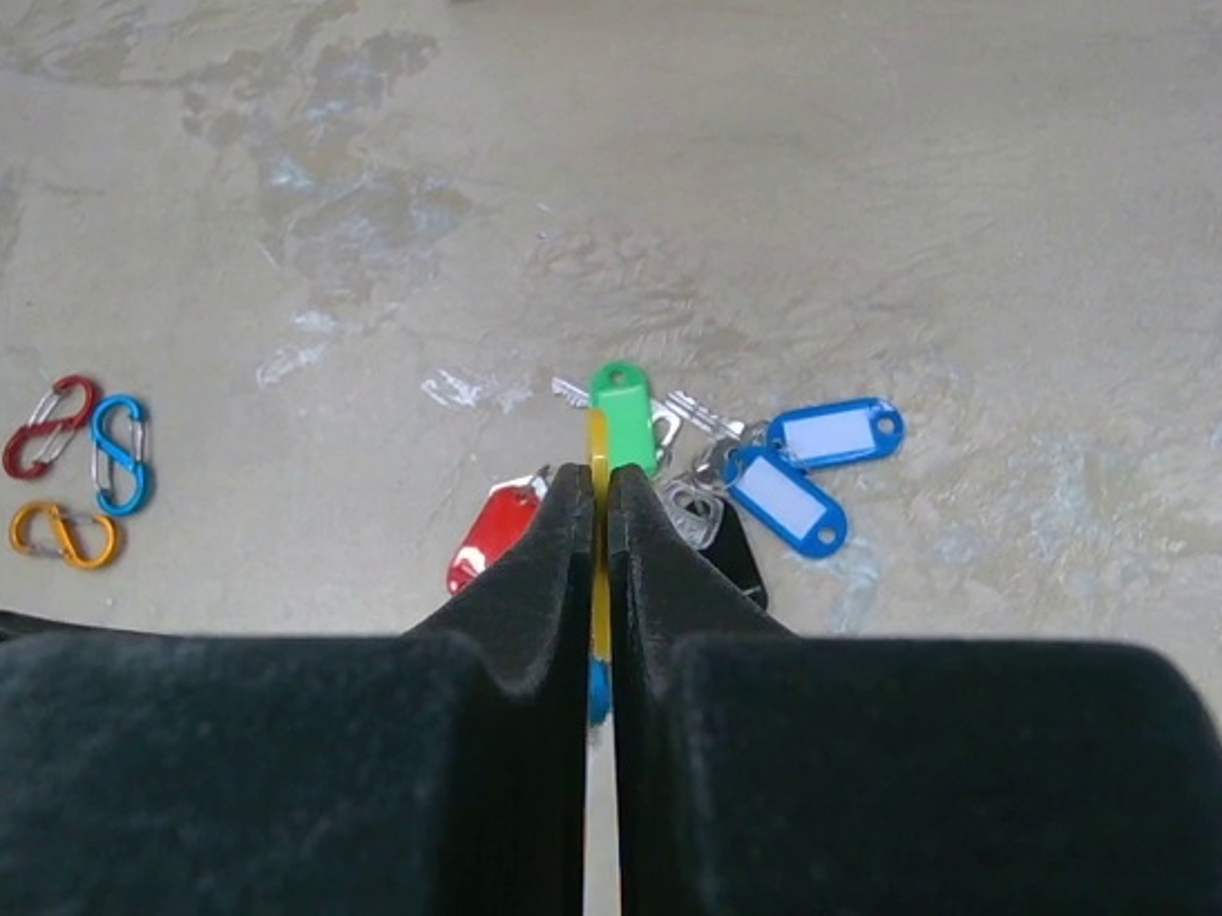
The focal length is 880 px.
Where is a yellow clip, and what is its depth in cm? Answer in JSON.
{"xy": [61, 519], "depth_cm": 36.0}
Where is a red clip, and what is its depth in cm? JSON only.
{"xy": [61, 430], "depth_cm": 37.4}
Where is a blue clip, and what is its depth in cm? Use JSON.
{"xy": [110, 452], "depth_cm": 36.3}
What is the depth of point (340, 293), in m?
0.368
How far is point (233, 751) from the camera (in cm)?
3.2
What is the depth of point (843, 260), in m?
0.332
